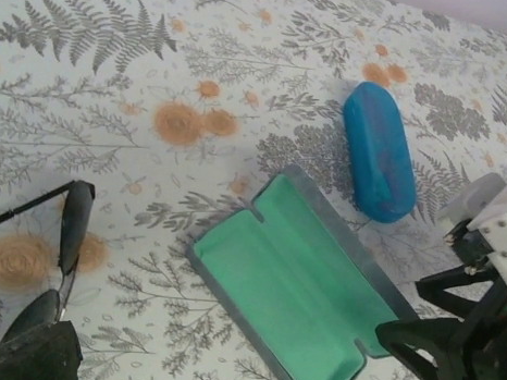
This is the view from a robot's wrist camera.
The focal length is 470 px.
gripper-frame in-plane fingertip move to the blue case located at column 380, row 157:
85 millimeters right; 110 millimeters down
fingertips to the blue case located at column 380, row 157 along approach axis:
362 millimeters
